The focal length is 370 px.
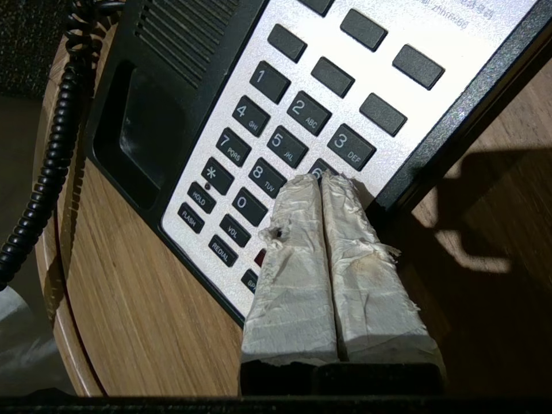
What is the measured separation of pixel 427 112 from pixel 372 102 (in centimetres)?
1.9

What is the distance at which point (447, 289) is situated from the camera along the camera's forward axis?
157mm

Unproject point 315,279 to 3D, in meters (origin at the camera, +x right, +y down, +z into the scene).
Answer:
(0.009, 0.016, 0.083)

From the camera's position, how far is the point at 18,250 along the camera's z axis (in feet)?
0.824

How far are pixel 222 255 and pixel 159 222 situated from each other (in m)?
0.041

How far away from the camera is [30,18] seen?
375 mm

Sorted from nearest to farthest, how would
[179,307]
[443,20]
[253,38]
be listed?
[443,20] < [253,38] < [179,307]

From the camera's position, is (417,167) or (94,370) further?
(94,370)

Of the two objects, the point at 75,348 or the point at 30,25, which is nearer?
the point at 75,348

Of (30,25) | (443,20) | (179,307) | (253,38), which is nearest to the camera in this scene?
(443,20)

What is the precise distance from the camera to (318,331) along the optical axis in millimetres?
72

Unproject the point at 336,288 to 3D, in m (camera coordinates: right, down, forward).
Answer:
(0.014, 0.018, 0.083)

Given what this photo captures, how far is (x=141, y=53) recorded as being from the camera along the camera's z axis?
18.1cm

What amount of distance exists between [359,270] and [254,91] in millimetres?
96

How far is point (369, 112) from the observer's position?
0.130 metres

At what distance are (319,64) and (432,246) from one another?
0.293 feet

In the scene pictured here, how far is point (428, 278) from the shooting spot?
0.526 feet

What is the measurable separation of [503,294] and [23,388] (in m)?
0.637

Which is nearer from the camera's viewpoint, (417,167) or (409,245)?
(417,167)

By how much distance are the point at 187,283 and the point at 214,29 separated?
0.136 metres

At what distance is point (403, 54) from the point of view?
121mm

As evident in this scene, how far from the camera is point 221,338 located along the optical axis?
207 millimetres

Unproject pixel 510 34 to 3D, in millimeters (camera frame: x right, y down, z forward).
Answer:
(69, -51, 106)
